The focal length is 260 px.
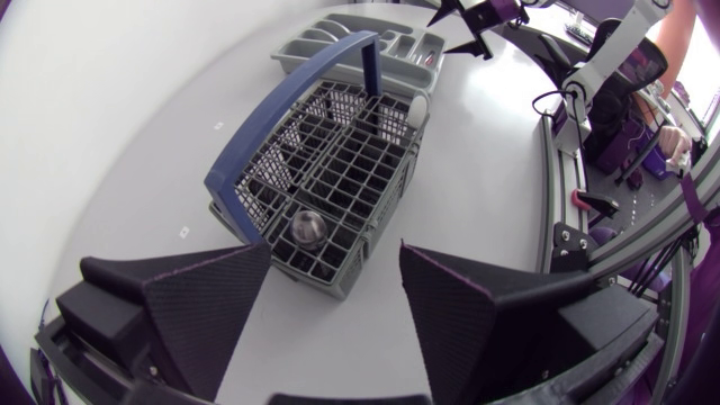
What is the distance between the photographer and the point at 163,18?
16.61 inches

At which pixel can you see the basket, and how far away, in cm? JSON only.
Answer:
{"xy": [336, 169], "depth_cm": 24.8}

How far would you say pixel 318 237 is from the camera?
7.69 inches

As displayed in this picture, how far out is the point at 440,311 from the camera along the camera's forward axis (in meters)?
0.064

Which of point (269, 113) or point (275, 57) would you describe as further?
point (275, 57)

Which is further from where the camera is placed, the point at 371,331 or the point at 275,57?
the point at 275,57

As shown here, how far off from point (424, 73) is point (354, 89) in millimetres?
253

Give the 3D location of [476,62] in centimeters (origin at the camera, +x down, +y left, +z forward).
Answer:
(-31.6, -33.1, 55.3)

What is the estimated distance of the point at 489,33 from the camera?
672 millimetres

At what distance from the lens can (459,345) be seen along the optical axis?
0.050m

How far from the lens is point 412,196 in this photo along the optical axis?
13.98 inches

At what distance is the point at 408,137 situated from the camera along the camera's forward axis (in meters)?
0.265

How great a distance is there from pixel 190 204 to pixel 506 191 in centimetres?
51.6

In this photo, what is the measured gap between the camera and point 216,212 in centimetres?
22.2

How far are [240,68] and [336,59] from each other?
0.545 meters

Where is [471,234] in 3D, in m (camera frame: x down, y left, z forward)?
(0.070, -0.168, 0.317)

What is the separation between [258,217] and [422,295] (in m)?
0.175

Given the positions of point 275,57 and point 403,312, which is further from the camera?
point 275,57
